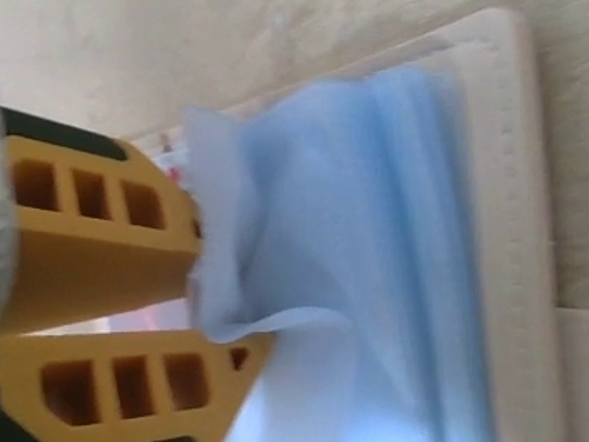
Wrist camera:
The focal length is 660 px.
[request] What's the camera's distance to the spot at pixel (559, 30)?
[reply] 92 mm
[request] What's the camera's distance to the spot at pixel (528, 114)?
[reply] 96 mm
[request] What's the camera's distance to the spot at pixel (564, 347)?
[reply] 96 mm
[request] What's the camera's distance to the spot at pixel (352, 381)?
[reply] 120 mm
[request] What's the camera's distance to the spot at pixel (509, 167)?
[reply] 98 mm
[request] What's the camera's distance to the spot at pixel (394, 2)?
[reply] 113 mm
